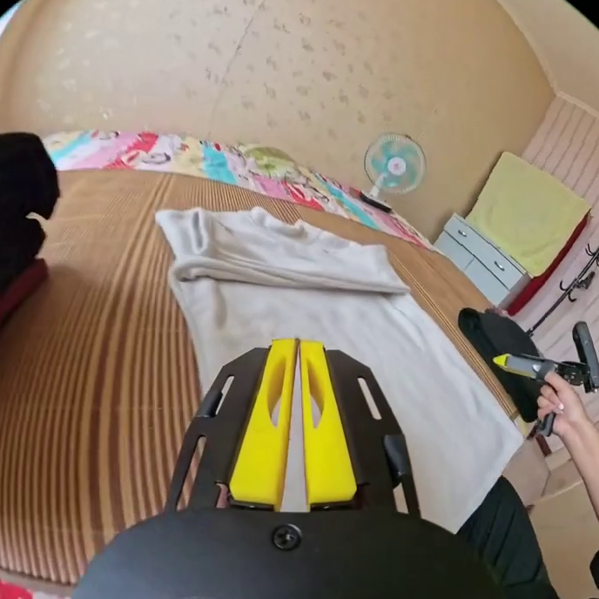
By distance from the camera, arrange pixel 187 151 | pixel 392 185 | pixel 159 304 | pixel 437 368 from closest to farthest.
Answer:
pixel 159 304 < pixel 437 368 < pixel 187 151 < pixel 392 185

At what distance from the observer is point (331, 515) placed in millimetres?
42

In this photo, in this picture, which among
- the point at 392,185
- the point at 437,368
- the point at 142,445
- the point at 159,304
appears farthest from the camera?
the point at 392,185

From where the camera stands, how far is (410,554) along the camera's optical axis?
31mm

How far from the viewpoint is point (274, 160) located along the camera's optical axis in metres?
1.17

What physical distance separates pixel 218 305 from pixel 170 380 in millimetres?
110

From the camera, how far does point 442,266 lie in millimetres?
1090

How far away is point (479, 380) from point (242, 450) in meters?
0.56

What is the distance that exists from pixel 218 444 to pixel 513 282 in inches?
97.13

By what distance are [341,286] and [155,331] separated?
1.071ft

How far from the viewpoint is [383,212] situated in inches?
59.03

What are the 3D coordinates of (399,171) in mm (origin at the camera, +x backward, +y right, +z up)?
(-1427, 628, 847)

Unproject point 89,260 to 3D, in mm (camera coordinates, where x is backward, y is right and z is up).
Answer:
(-286, -307, 73)

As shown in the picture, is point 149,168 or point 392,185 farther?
point 392,185

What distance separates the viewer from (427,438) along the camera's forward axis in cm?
27.0

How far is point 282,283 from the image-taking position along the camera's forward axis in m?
0.39

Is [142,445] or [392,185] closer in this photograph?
[142,445]

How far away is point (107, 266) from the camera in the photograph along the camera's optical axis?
0.29 m

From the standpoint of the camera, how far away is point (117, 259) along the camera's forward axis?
312 millimetres

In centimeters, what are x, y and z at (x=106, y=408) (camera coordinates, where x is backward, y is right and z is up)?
(-16.2, -17.3, -8.8)

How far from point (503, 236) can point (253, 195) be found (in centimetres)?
236.5

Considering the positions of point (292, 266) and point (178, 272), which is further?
point (292, 266)

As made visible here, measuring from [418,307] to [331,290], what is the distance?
0.22 m
